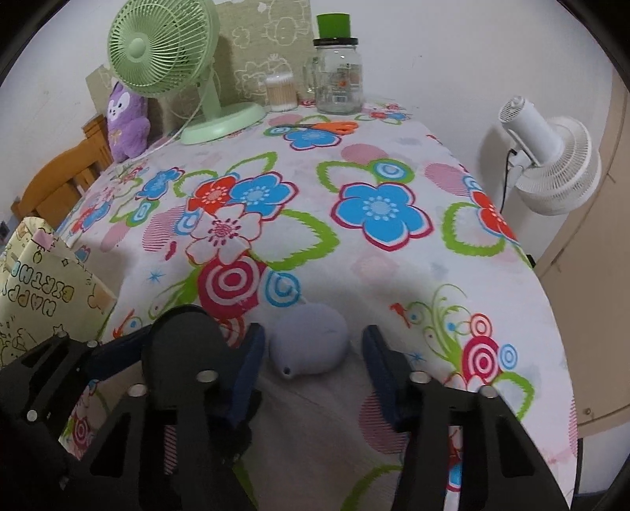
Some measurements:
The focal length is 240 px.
Estimate how far from the lens the surface at <258, 93> is.
(A) 0.839 m
(B) 0.419 m

(B)

Tell me the distance from the camera to the surface at <330, 351>.
(A) 0.401 m
(B) 0.758 m
(C) 0.112 m
(D) 0.212 m

(C)

Between the surface at <417, 95> and the surface at <401, 307>, which is further from where the shot was taken?
(A) the surface at <417, 95>
(B) the surface at <401, 307>

(A)

What's the depth of the surface at <202, 279> in this frame?
(A) 0.248 m
(B) 0.160 m

(B)

I want to know how far the surface at <343, 201> is from the camera.
(A) 0.195 m
(B) 0.120 m

(A)

Given 0.89 m, is the surface at <447, 85> nearer the camera than that?
(A) Yes
(B) No

(A)

